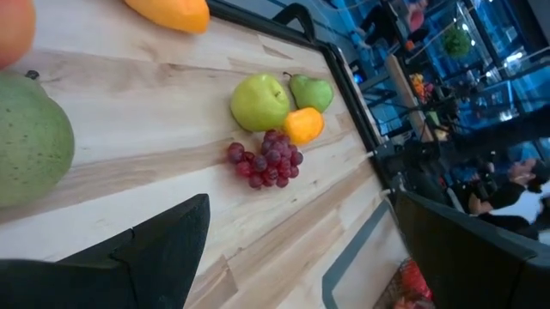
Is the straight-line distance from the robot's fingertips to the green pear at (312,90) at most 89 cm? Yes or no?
Yes.

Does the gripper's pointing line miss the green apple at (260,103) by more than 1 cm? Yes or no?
Yes.

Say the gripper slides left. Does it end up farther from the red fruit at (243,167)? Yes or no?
No.

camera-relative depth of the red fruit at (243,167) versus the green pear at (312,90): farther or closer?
Closer.

